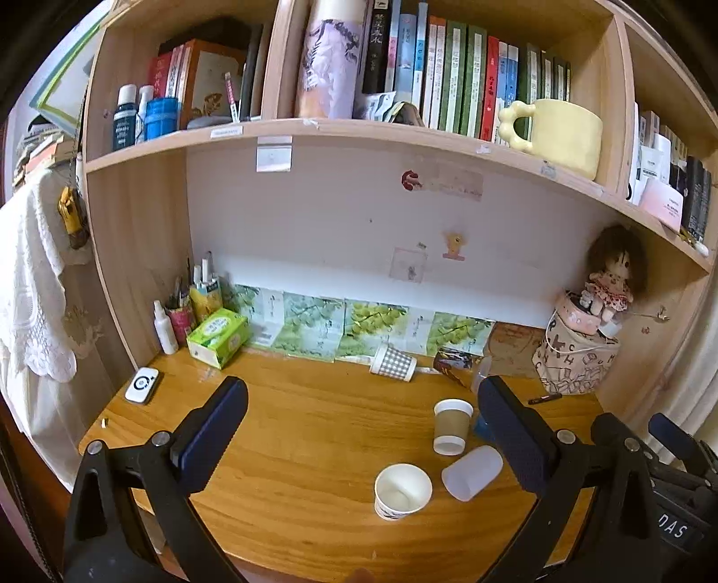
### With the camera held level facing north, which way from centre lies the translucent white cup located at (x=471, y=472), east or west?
east

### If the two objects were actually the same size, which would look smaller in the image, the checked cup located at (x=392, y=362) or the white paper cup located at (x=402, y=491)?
the checked cup

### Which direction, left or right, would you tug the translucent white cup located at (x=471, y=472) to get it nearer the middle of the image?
left

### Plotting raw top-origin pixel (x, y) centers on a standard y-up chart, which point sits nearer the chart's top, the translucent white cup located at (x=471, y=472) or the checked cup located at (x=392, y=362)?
the translucent white cup

